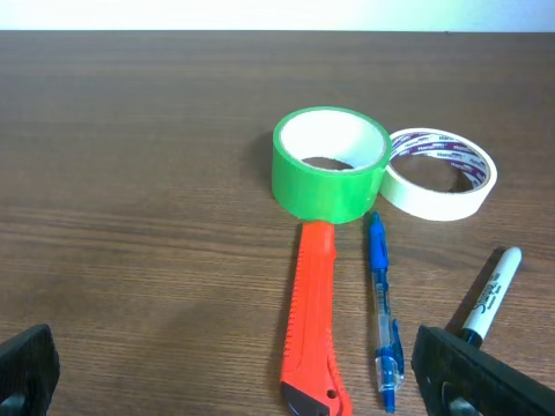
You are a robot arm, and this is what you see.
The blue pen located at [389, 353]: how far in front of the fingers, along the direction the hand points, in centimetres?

9.0 cm

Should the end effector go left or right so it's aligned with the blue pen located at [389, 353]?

Right

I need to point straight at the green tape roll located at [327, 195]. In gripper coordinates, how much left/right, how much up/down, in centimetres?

Right by 6.4 cm, down by 3.5 cm

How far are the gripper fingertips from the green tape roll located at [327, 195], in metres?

0.194 m

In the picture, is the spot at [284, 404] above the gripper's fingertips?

No

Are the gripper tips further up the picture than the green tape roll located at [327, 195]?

No

